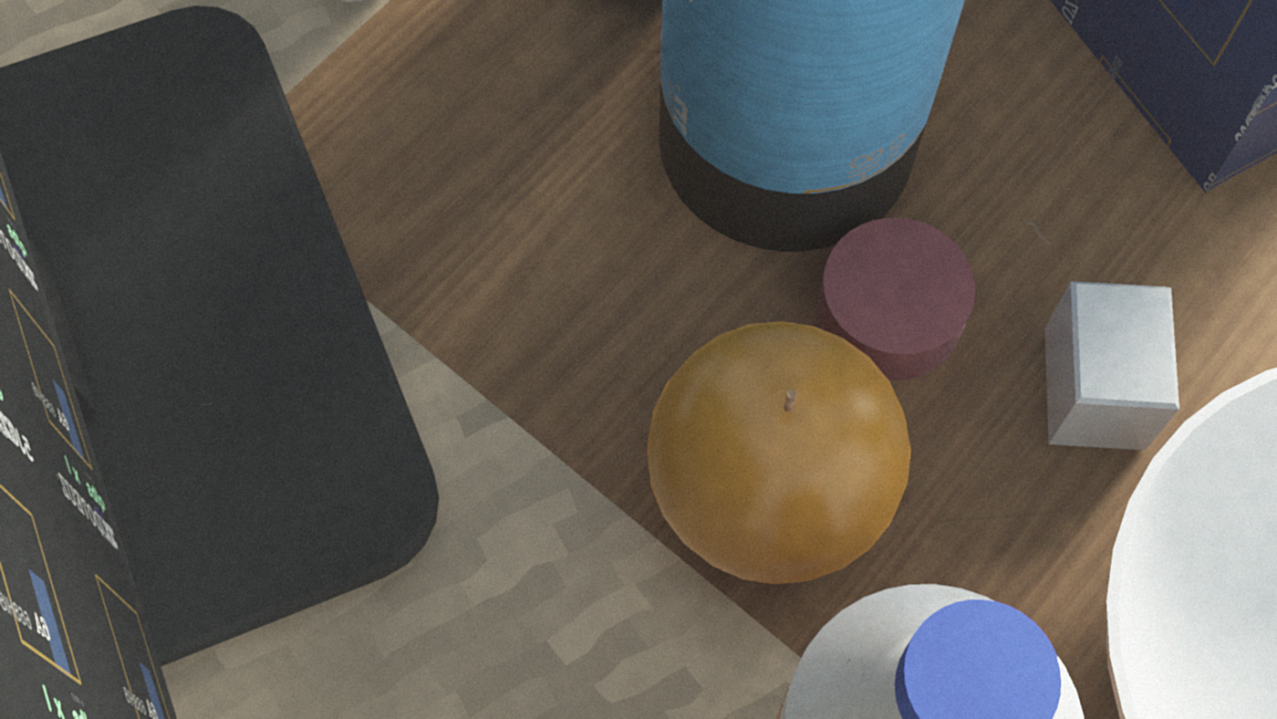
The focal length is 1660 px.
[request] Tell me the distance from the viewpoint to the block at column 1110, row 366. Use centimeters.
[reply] 49.6 cm.
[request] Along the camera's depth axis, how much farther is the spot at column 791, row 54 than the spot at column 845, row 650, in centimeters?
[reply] 8.8 cm.
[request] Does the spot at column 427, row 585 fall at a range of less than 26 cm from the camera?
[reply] No.
